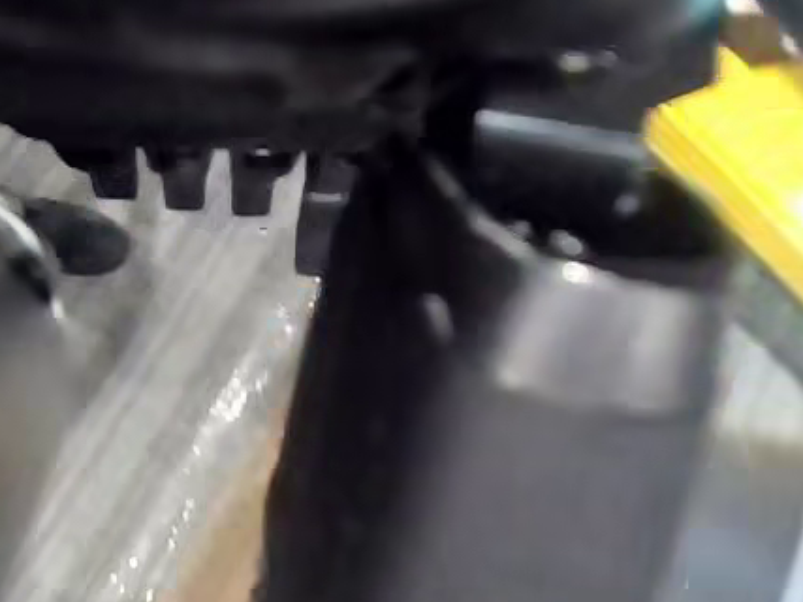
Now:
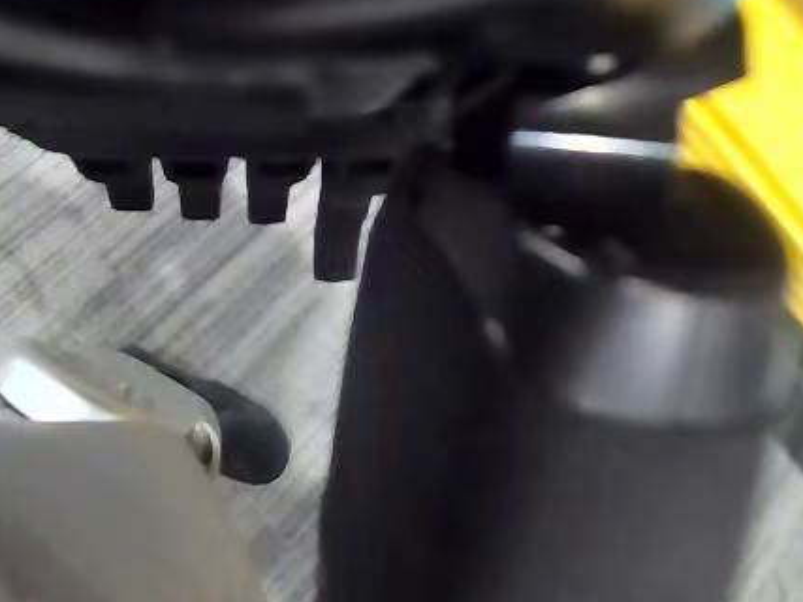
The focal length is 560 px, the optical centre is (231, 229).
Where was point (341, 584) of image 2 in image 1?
on the gripper
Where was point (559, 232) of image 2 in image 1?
on the gripper
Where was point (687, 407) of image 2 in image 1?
moved
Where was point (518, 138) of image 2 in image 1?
moved
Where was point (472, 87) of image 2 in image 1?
on the gripper
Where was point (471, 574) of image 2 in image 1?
on the gripper
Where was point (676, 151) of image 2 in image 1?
moved
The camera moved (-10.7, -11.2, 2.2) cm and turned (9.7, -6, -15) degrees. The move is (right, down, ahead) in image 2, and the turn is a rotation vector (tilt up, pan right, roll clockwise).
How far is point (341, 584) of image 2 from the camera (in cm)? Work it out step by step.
Match in image 1: it moves with the camera, so can't triangulate
Depth by eye ≈ 5.9 cm
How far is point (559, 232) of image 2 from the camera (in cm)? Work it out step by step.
Match in image 1: it moves with the camera, so can't triangulate
Depth by eye ≈ 4.0 cm
